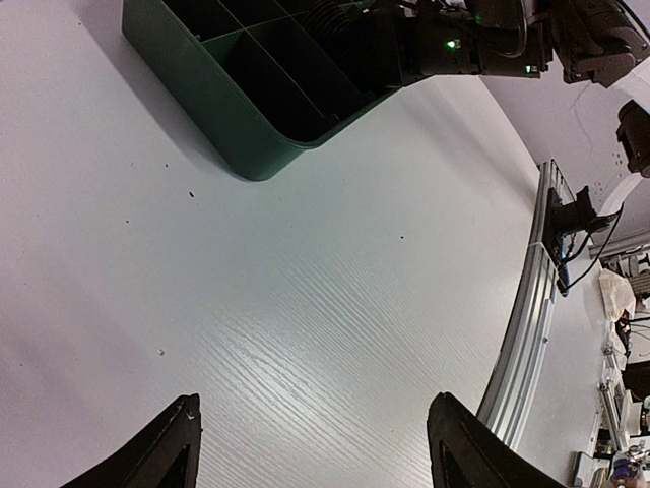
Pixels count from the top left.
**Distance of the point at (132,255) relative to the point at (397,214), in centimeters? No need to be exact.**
About 27 centimeters.

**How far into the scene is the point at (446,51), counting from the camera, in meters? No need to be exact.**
About 0.23 meters.

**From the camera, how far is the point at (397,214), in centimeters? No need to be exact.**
About 37 centimeters.

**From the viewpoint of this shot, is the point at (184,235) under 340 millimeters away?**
Yes.

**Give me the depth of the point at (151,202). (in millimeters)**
About 241 millimeters.

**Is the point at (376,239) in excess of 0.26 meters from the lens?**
Yes.

